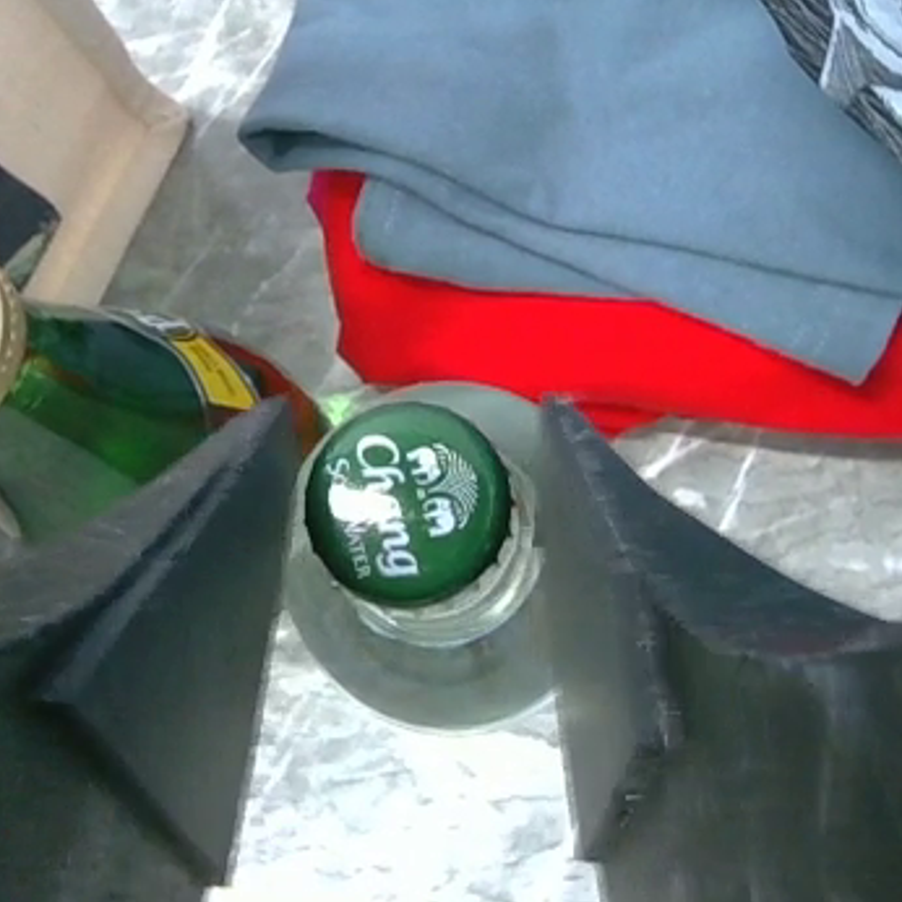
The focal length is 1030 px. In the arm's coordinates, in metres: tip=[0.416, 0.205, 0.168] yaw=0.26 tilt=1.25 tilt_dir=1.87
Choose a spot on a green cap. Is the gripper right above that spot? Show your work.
Green cap: at (407, 491)
Where the gripper would land: (410, 429)
Offset right in the image ≈ 0.003 m
Offset up in the image ≈ -0.012 m
Image right, in the arm's axes = (cos(yaw), sin(yaw)) = (cos(0.26), sin(0.26)) = (0.966, 0.257)
Image up, in the arm's axes = (-sin(yaw), cos(yaw)) = (-0.257, 0.966)
Move = offset right · image right + offset up · image up = 0.003 · (0.966, 0.257) + (-0.012) · (-0.257, 0.966) = (0.006, -0.011) m
Target = tip + move = (0.416, 0.205) + (0.006, -0.011) = (0.422, 0.194) m
Length of the move = √(0.006² + (-0.011)²) = 0.013 m
Lined up (within 0.02 m)? 0.013 < 0.02, so yes
